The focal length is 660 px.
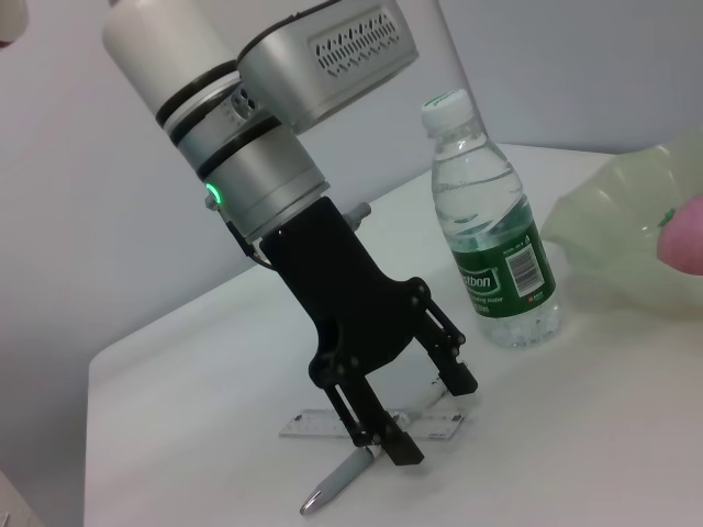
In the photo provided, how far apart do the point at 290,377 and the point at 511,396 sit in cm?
20.9

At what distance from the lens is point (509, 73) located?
798 millimetres

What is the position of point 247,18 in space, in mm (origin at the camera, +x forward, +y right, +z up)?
(798, -132, 294)

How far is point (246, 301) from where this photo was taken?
2.514 ft

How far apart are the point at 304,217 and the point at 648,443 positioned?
0.689ft

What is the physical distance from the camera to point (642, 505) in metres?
0.312

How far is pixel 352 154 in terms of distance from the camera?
88.6 centimetres

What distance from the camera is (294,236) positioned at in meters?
0.336

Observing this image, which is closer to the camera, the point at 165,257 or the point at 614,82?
the point at 614,82

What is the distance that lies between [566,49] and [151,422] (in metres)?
0.546

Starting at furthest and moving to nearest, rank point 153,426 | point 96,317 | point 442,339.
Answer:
point 96,317, point 153,426, point 442,339

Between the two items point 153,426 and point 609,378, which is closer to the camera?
point 609,378

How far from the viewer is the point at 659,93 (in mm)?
615

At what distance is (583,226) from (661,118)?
203 millimetres

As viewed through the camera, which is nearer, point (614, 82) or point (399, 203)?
point (614, 82)

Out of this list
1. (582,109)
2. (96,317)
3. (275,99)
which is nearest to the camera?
(275,99)

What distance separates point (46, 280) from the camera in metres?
0.787

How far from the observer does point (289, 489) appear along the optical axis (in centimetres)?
43.0

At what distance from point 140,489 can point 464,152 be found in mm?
344

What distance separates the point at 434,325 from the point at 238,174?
143 millimetres

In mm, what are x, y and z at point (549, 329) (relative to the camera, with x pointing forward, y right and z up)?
(457, 131, -45)

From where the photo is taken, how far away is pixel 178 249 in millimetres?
843

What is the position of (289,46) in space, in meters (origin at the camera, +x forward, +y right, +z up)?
(0.277, -0.029, 0.091)
